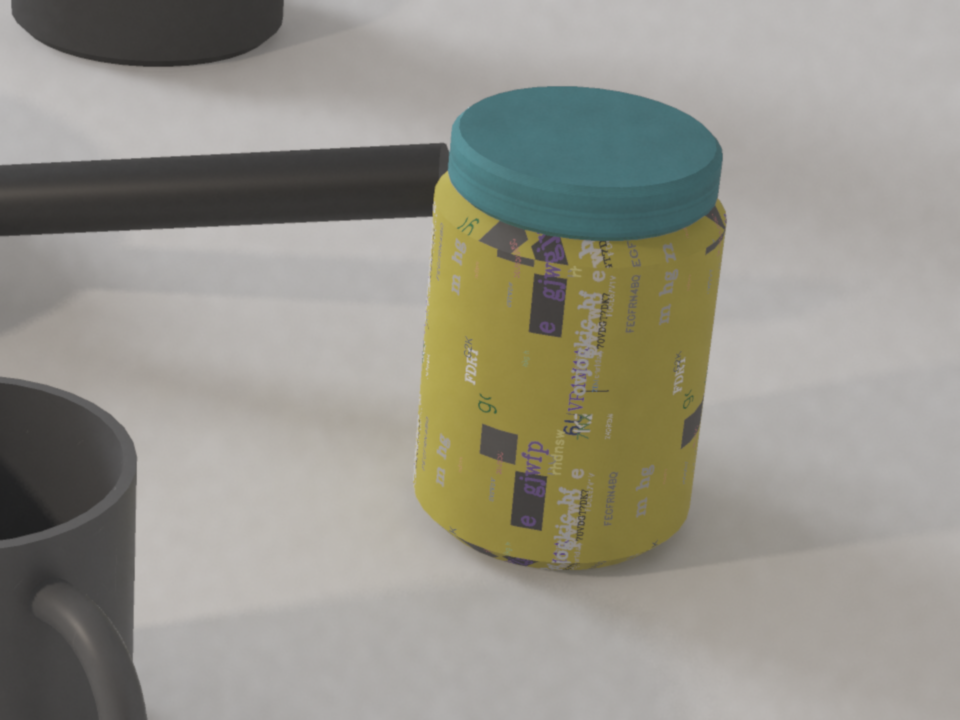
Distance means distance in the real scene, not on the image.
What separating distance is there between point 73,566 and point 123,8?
0.470 metres

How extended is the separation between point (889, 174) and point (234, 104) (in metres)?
0.244

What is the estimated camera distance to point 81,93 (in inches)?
39.61

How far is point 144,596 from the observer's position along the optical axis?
2.317 ft

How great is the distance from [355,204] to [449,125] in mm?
216

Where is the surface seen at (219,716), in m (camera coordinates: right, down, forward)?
(-0.064, 0.087, 0.661)

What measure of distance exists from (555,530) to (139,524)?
0.114 meters

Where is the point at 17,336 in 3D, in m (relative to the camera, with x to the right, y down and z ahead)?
(-0.142, -0.007, 0.830)

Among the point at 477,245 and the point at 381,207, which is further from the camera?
the point at 381,207

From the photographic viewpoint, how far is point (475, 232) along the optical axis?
2.282ft

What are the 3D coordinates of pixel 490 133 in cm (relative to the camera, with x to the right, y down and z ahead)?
(0.3, -5.9, 70.6)

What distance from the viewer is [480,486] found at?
28.42 inches

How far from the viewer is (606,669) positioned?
27.26 inches

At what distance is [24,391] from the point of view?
0.637m

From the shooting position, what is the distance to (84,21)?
1025mm

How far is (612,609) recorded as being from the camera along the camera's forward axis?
2.355 ft

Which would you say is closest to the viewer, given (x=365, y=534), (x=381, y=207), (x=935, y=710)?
(x=935, y=710)

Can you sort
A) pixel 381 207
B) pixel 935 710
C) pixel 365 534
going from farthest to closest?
pixel 381 207
pixel 365 534
pixel 935 710

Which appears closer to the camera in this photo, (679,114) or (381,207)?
(679,114)

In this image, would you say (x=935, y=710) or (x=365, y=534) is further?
(x=365, y=534)

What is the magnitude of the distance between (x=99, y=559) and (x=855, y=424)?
302 mm

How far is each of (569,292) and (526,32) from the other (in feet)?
1.400

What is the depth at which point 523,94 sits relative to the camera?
2.401 feet
